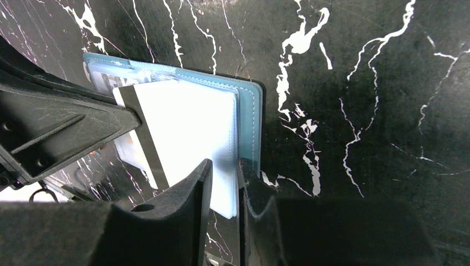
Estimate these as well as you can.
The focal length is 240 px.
[INFO] TCP lateral offset to the white credit card near (183, 127): 0.025 meters to the left.
[INFO] TCP lateral offset to the card holder near (249, 111): 0.016 meters to the right.
[INFO] approach-axis distance from the fingertips to the white credit card near (183, 127): 0.022 meters.
